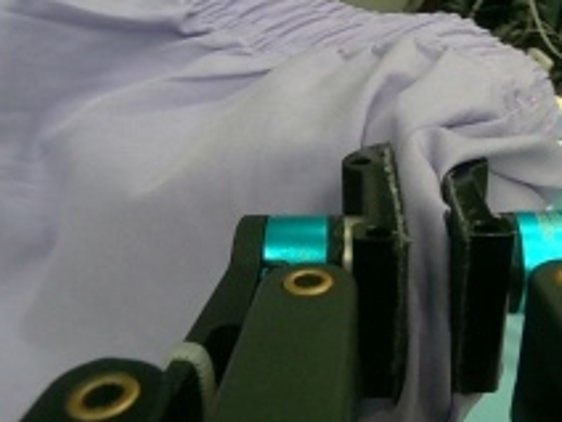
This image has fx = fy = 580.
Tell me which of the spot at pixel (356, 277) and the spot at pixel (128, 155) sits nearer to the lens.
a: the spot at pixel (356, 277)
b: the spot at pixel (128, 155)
a: the spot at pixel (356, 277)

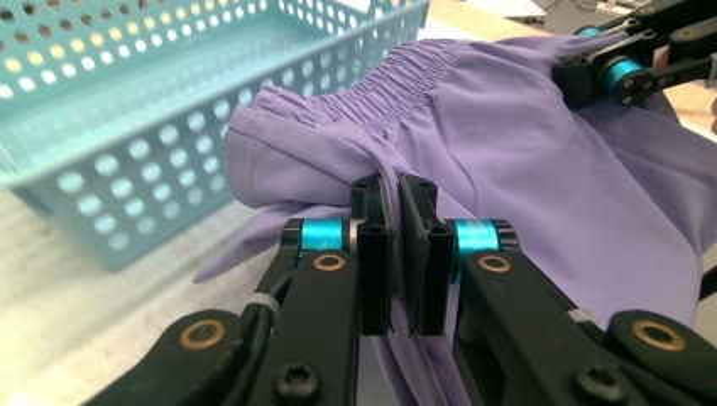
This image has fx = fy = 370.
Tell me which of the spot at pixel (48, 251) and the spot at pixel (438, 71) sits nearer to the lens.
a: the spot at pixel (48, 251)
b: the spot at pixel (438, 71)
b: the spot at pixel (438, 71)

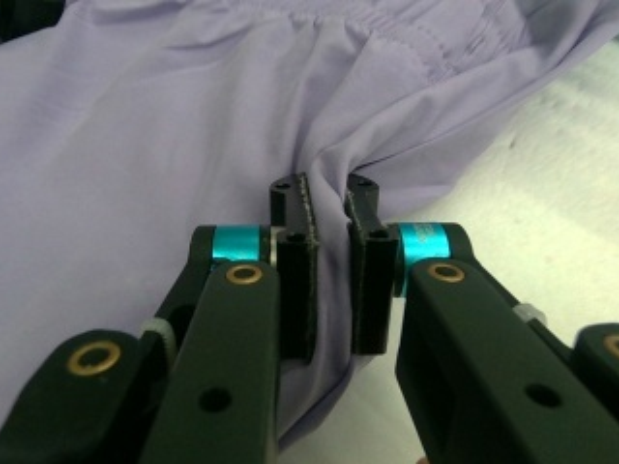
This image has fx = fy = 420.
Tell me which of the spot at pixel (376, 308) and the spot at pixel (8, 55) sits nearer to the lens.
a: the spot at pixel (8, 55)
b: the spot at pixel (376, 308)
b: the spot at pixel (376, 308)

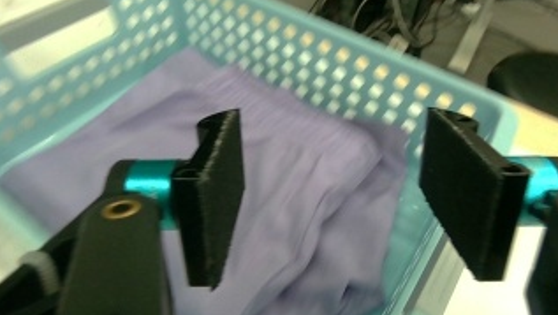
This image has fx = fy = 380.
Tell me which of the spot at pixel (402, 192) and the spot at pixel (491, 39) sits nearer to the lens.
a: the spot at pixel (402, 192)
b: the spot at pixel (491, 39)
a: the spot at pixel (402, 192)

